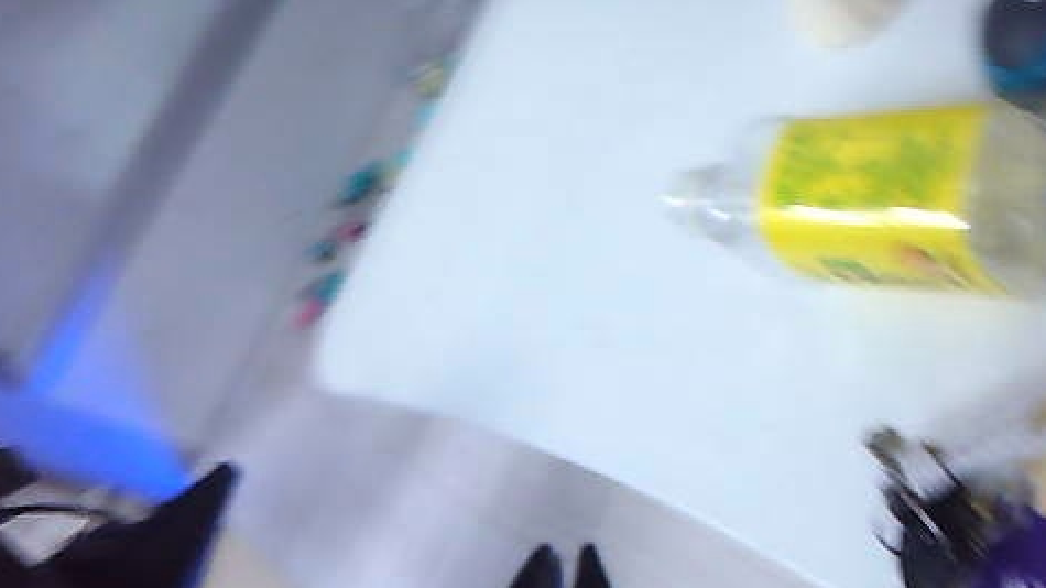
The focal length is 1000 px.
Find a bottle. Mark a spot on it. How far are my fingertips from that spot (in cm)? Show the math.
Where the fingertips would meet: pixel (573, 558), depth ≈ 9.6 cm
Bottle: pixel (994, 194), depth ≈ 29.5 cm
Forward = object depth − fingertip depth = 29.5 − 9.6 = 19.9 cm
Right of the fingertips ≈ 10.5 cm
Down from the fingertips ≈ -2.9 cm
Straight-line distance = √(forward² + right² + down²) = √(19.9² + 10.5² + (-2.9)²) = 22.7 cm
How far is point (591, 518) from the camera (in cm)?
50.0
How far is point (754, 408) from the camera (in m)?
0.388
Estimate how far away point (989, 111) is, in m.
0.307
